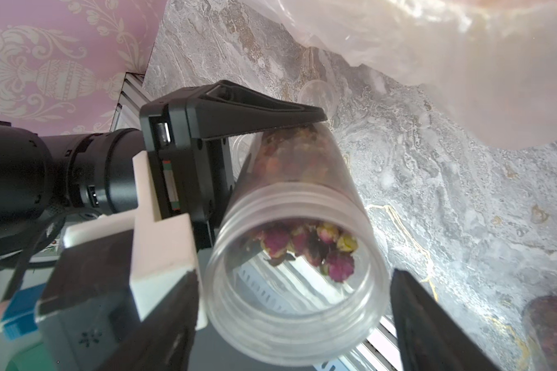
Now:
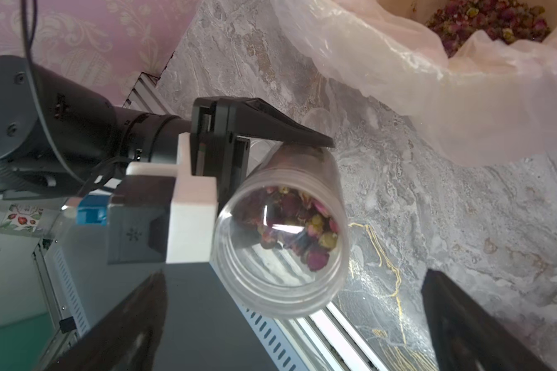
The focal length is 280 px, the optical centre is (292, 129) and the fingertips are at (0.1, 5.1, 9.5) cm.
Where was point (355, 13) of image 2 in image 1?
out of view
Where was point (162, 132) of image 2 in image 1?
[114, 156]
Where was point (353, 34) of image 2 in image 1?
out of view
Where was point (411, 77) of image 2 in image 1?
[413, 34]
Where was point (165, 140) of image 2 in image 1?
[121, 165]
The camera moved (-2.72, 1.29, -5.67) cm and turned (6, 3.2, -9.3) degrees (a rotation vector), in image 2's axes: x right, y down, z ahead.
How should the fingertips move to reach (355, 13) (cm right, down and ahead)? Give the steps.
Match in image 1: out of view, so can't triangulate
Depth ≈ 15.6 cm
Right of the camera ≈ 3.5 cm
Down from the camera ≈ -6.1 cm
From the fingertips = (right, down, depth) - fingertips = (3.5, -6.1, 15.6) - (0.1, 5.1, 9.5) = (3.4, -11.2, 6.1) cm
Would closing now pinch that exact spot? no
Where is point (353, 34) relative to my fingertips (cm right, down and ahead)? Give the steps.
Match in image 1: out of view, so can't triangulate
Depth ≈ 15.7 cm
Right of the camera ≈ 3.4 cm
Down from the camera ≈ -5.0 cm
From the fingertips = (right, down, depth) - fingertips = (3.4, -5.0, 15.7) - (0.1, 5.1, 9.5) = (3.3, -10.1, 6.2) cm
Would closing now pinch that exact spot? no
